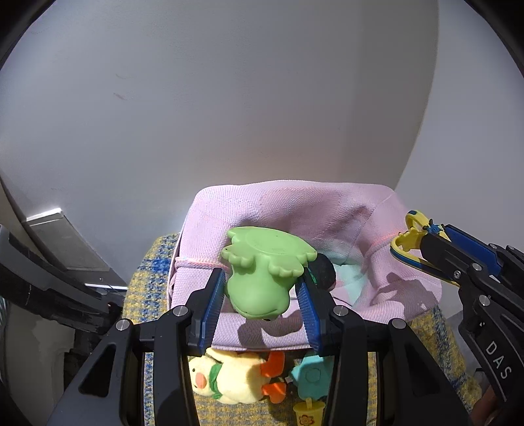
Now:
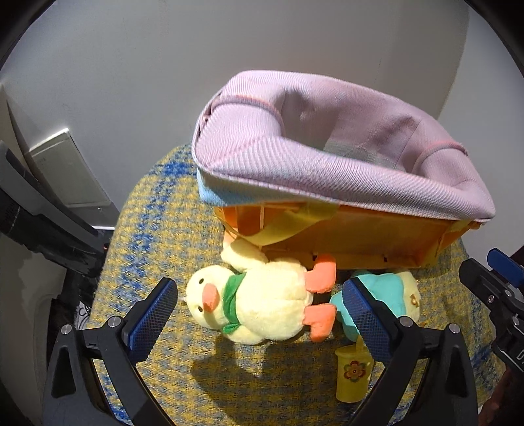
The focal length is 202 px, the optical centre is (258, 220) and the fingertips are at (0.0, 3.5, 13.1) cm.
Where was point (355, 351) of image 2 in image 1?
[305, 408]
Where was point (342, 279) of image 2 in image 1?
[299, 356]
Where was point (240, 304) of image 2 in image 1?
[219, 385]
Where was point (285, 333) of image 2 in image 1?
[251, 400]
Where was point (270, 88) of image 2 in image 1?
[218, 234]
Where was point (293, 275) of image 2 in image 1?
[252, 367]
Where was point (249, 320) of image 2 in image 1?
[226, 394]
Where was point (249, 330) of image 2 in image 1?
[228, 398]
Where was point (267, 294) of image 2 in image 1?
[235, 380]
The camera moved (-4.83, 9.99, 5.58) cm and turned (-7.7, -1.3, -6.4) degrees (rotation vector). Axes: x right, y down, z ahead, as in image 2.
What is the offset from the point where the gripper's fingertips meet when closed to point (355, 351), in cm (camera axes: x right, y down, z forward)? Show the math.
In image 1: (305, 408)
Lens distortion: too large to triangulate
Depth by eye ≈ 14.1 cm
Right of the camera ≈ 8.8 cm
Down from the camera ≈ 11.9 cm
From the fingertips = (right, down, depth) − fingertips = (8.8, 11.9, 14.1) − (0.0, 3.5, 13.1) = (8.8, 8.4, 1.0) cm
Is that point where the fingertips would close? no
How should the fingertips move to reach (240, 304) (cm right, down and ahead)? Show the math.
In image 1: (219, 385)
Lens distortion: too large to triangulate
Depth by eye ≈ 15.0 cm
Right of the camera ≈ -1.4 cm
Down from the camera ≈ 6.6 cm
From the fingertips = (right, down, depth) − fingertips = (-1.4, 6.6, 15.0) − (0.0, 3.5, 13.1) = (-1.4, 3.1, 1.9) cm
Is that point where the fingertips would close? no
